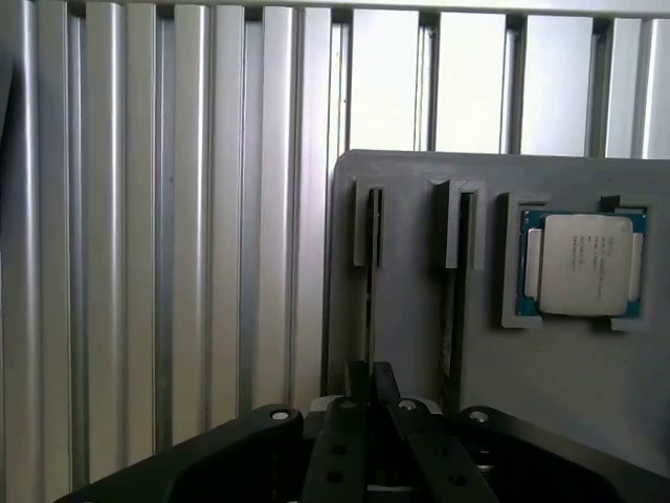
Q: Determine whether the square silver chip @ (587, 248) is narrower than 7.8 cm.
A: Yes.
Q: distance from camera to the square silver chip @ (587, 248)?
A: 170 mm, roughly.
